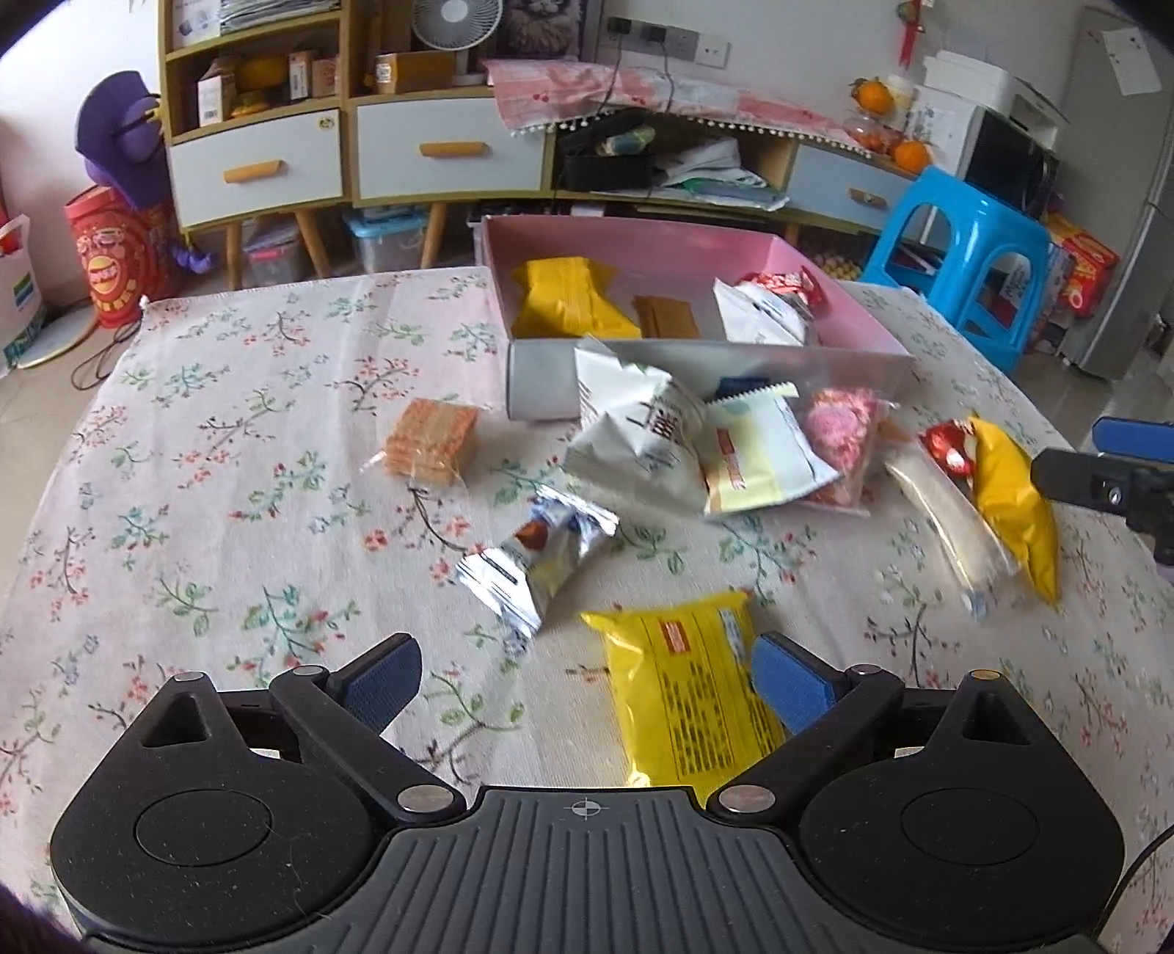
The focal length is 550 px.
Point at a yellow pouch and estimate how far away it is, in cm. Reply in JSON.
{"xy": [695, 723], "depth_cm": 15.6}
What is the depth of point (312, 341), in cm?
32.0
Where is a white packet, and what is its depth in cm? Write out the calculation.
Position in the image: (633, 445)
Endpoints: (617, 491), (660, 369)
Size in pixels = sqrt((660 - 617)^2 + (491 - 369)^2) = 129 px
Actual size ≈ 5.5 cm
Distance from the camera = focal length * actual size / size in pixels = 550 * 5.5 / 129 = 23.4 cm
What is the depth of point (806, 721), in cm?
10.2
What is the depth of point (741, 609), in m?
0.198
